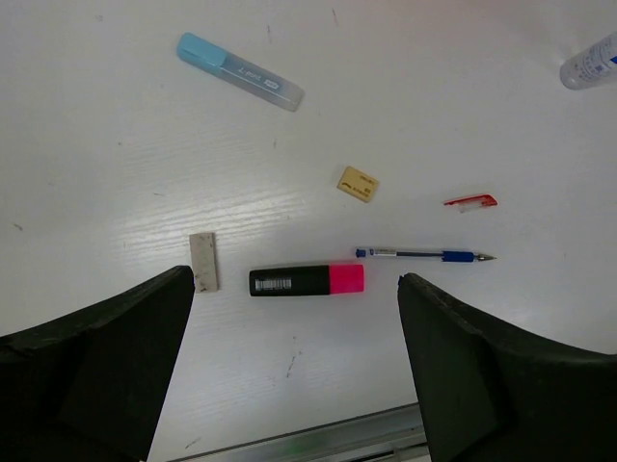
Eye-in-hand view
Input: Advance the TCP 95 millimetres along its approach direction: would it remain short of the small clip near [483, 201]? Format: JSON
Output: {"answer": true}
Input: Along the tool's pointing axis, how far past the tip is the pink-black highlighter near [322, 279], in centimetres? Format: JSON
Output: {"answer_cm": 10.5}
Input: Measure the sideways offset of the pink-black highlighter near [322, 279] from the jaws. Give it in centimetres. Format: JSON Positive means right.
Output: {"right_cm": 1.8}
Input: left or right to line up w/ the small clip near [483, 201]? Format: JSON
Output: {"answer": "right"}
